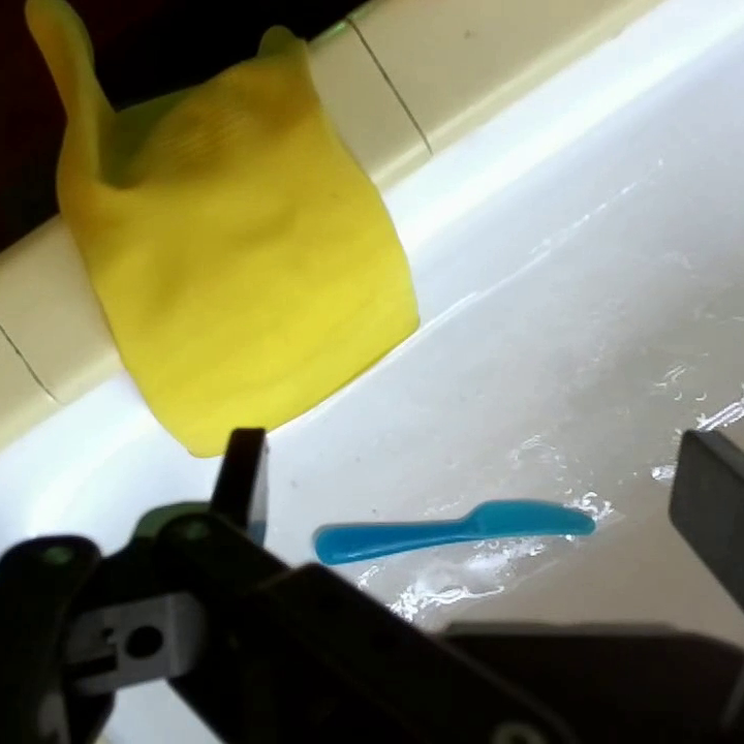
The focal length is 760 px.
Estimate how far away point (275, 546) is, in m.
0.466
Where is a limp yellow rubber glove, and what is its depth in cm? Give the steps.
Position in the image: (224, 215)
Opposite edges: (79, 245), (337, 138)
Apparent span = sqrt((337 - 79)^2 + (245 - 138)^2) = 279 px
Actual span ≈ 9.2 cm
Distance = focal length * actual span / apparent span = 760 * 9.2 / 279 = 25.1 cm
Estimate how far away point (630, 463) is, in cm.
47.4
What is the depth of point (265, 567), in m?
0.106
